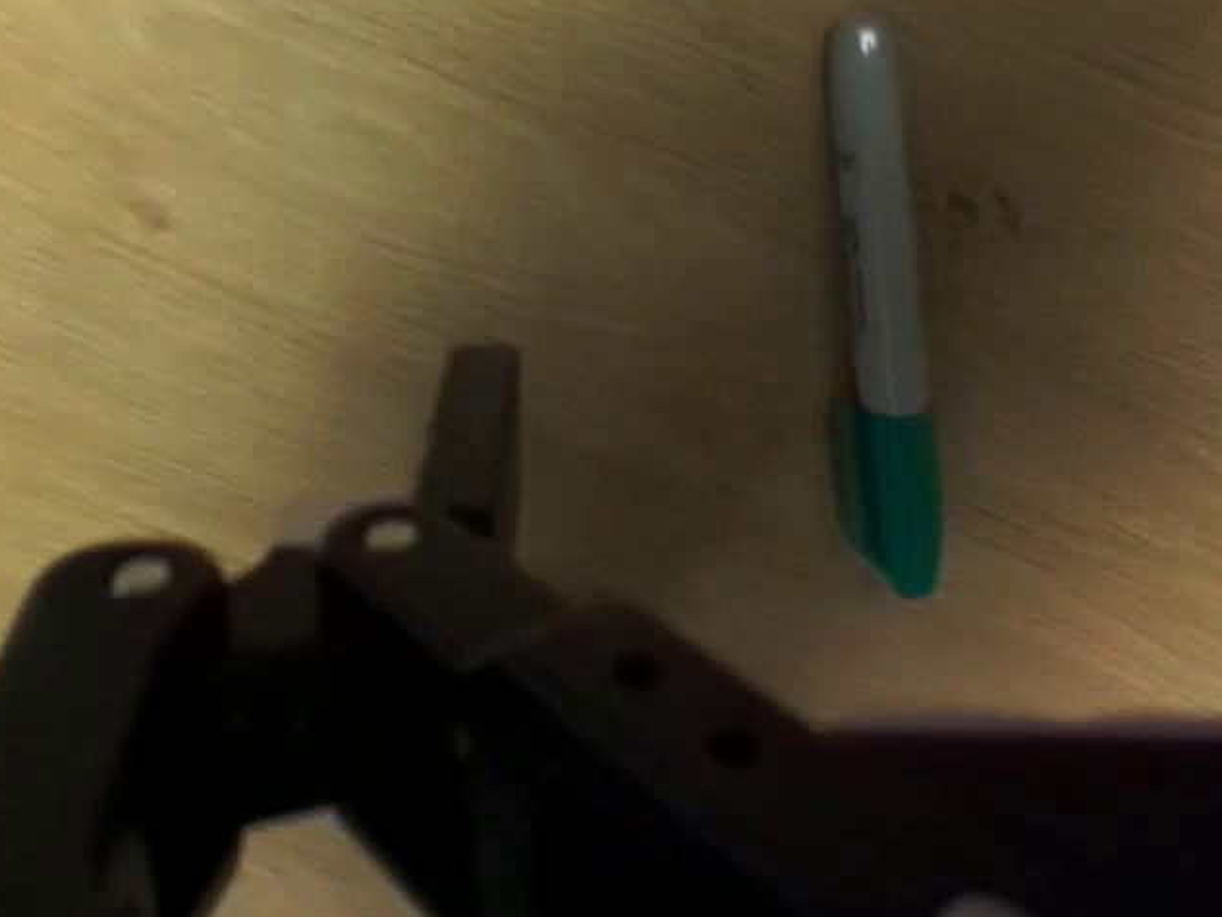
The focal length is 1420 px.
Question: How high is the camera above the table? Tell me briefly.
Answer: It's 295 mm up.

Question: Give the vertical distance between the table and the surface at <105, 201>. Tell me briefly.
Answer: Its height is 0 mm.

